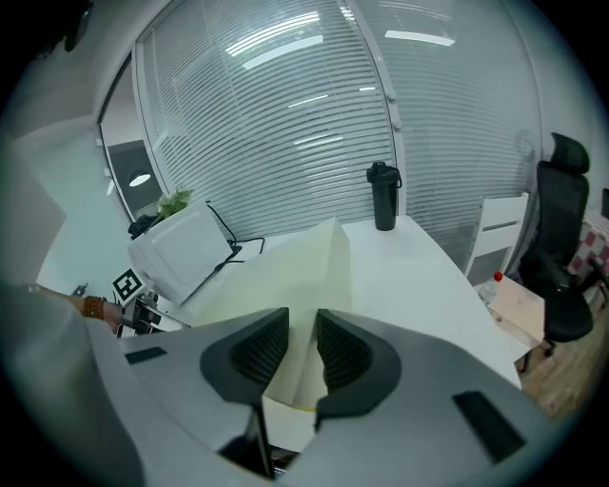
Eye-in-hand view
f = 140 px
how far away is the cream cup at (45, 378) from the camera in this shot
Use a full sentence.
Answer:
This image doesn't seem to have a cream cup in it.
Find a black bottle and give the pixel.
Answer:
(383, 195)
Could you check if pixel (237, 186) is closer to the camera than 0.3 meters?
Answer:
no
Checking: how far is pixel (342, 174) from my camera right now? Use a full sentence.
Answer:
From the viewpoint of this photo, pixel (342, 174) is 0.472 meters away.
